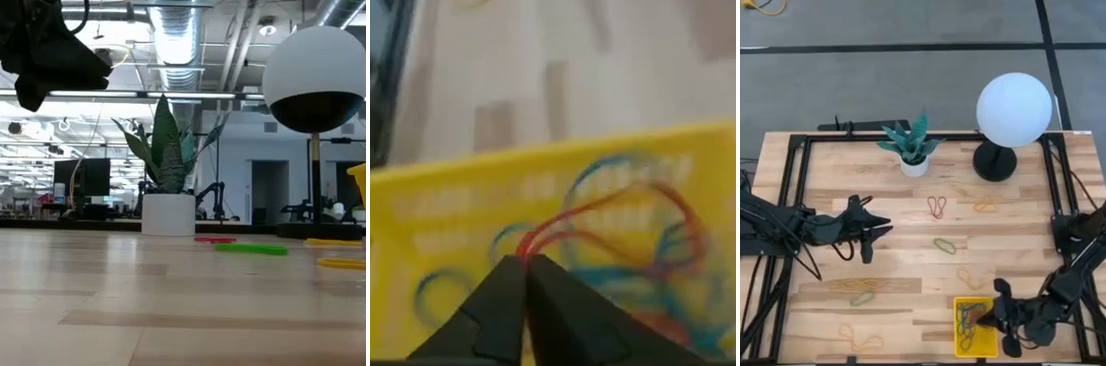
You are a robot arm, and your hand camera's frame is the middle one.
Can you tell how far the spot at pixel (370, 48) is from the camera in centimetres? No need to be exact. ~32 cm
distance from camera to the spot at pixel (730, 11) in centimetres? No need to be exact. ~28 cm
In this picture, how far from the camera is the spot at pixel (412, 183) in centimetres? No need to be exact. ~17 cm
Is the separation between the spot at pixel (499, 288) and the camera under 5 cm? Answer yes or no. no
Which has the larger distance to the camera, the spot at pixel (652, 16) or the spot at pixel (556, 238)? the spot at pixel (652, 16)
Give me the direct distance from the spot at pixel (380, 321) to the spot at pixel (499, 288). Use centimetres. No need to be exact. ~11 cm
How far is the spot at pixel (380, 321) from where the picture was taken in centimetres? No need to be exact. ~16 cm
